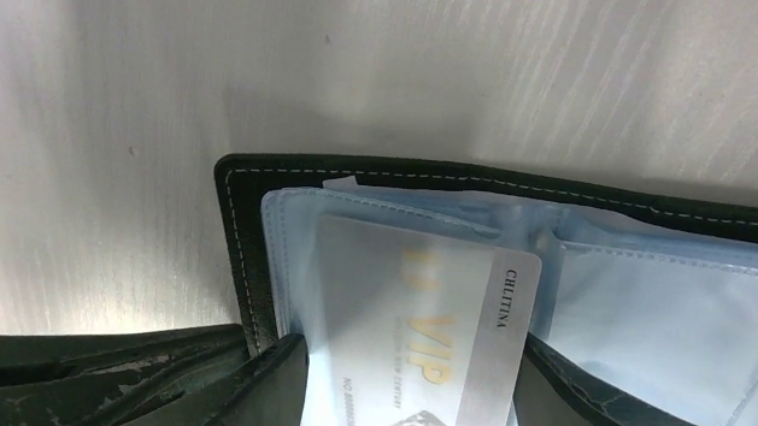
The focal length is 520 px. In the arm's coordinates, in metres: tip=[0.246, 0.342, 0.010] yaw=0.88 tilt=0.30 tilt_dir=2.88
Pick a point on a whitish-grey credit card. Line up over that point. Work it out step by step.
Whitish-grey credit card: at (427, 294)
Where the gripper would land: (406, 342)
Error right in the image ~ 0.006 m
Error up in the image ~ 0.021 m
Image right, in the arm's axes = (cos(yaw), sin(yaw)) = (cos(0.88), sin(0.88)) = (0.637, 0.771)
Image up, in the arm's axes = (-sin(yaw), cos(yaw)) = (-0.771, 0.637)
Move = error right * image right + error up * image up = 0.006 * (0.637, 0.771) + 0.021 * (-0.771, 0.637) = (-0.012, 0.018) m
Goal = tip + move = (0.246, 0.342) + (-0.012, 0.018) = (0.234, 0.360) m
Length of the move = sqrt((-0.012)**2 + 0.018**2) = 0.022 m
Lined up before moving (within 0.02 m)? 0.022 >= 0.02, so no
